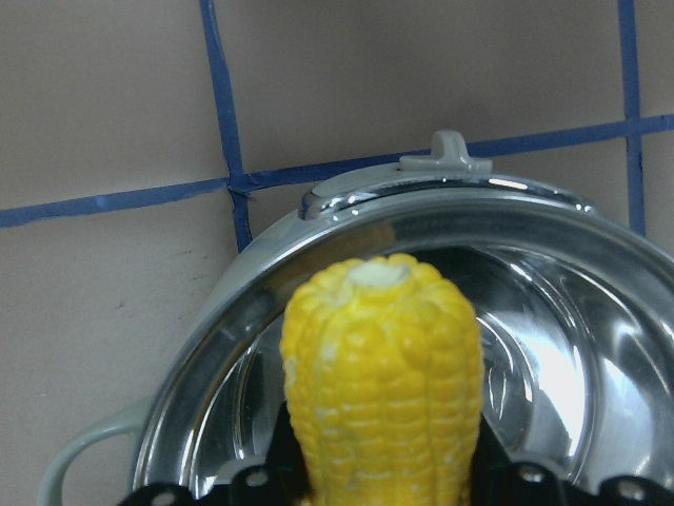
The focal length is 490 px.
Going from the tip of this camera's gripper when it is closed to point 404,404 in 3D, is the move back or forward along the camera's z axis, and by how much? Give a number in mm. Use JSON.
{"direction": "back", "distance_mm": 40}

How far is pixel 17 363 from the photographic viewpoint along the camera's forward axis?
0.967 ft

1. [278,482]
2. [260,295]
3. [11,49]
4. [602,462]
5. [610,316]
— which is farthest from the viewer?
[11,49]

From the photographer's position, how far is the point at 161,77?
273 mm

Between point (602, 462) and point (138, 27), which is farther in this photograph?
point (138, 27)

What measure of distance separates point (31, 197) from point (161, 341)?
111 millimetres

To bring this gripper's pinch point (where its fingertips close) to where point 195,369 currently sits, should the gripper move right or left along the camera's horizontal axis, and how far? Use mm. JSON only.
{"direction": "left", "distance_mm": 62}

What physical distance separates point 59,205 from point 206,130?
0.312 ft

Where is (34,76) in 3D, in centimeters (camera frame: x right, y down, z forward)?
(-16.9, -9.9, 26.9)

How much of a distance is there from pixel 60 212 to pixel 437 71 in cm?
23.2

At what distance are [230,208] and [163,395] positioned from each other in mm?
142

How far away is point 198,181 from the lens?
0.929 feet

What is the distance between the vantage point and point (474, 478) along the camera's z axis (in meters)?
0.13

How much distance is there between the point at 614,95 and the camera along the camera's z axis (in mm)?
292

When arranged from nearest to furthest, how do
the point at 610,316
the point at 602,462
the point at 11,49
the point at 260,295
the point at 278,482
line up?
the point at 278,482, the point at 260,295, the point at 610,316, the point at 602,462, the point at 11,49

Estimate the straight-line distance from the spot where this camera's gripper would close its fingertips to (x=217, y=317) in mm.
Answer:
65

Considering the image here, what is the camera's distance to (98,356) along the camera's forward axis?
29.7 centimetres

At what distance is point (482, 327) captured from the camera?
251 mm

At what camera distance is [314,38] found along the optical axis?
275 mm

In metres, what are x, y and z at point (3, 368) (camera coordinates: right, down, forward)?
(-0.204, 0.069, 0.295)

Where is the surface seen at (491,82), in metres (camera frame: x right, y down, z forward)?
(0.089, -0.101, 0.286)

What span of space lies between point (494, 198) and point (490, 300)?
9.3cm

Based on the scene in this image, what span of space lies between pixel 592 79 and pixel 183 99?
23.9cm

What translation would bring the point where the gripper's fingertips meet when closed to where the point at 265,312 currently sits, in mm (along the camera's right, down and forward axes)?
(-39, -37, 12)

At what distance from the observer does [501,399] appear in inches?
10.13

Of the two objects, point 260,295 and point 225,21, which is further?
point 225,21

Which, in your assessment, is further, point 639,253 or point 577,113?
point 577,113
